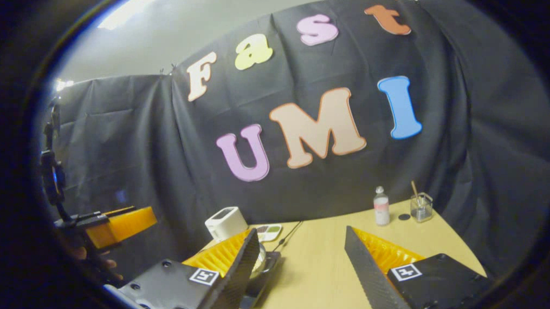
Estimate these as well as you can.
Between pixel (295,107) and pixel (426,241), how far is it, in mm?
~842 mm
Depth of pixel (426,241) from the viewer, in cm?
~34.4 cm
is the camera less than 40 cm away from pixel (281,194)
no
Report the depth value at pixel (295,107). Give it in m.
~0.792 m
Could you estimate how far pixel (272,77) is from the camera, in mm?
~808 mm
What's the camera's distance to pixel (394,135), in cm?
~65.1 cm
